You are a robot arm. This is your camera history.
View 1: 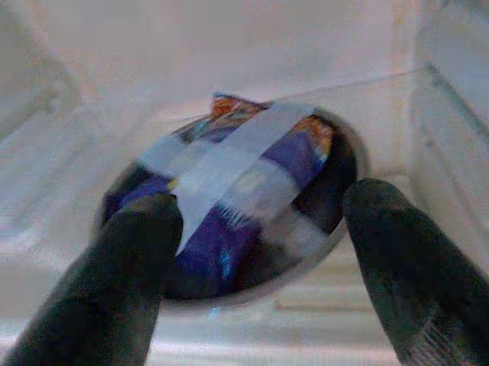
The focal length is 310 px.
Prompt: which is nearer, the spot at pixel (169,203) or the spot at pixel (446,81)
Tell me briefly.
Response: The spot at pixel (169,203), it seems.

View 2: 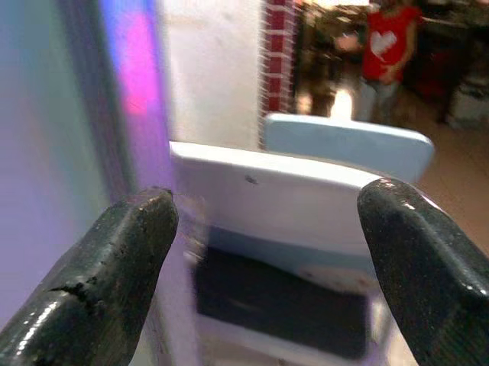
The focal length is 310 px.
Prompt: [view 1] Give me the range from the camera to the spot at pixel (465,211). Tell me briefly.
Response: Roughly 0.198 meters.

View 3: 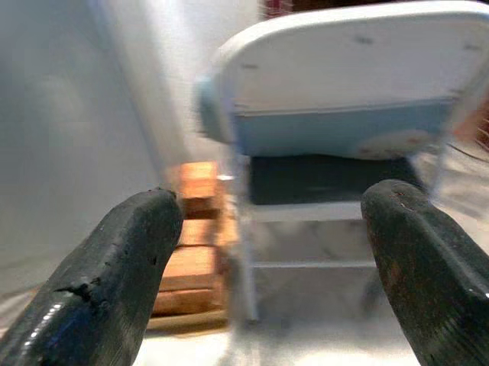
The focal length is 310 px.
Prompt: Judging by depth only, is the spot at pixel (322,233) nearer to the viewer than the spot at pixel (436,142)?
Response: no

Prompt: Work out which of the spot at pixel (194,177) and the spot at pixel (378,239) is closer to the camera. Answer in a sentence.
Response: The closer one is the spot at pixel (378,239).

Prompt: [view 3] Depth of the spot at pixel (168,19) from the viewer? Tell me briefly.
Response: 0.858 meters from the camera.

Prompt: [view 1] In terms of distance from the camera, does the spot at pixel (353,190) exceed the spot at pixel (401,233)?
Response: yes

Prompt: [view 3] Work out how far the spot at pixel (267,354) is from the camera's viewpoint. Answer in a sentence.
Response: That's 0.768 meters.

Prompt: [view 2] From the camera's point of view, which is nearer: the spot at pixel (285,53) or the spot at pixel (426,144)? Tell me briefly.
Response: Closer: the spot at pixel (426,144)

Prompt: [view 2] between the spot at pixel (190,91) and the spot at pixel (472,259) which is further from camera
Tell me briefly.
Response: Farther: the spot at pixel (190,91)

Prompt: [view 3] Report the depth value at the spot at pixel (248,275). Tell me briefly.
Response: Depth: 0.761 meters.

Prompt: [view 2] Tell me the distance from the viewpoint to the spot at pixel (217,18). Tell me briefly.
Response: Around 0.779 meters.

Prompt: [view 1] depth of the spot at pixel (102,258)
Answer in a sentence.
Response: I'd estimate 0.064 meters.

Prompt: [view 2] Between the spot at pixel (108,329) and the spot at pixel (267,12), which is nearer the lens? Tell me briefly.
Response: The spot at pixel (108,329), it seems.

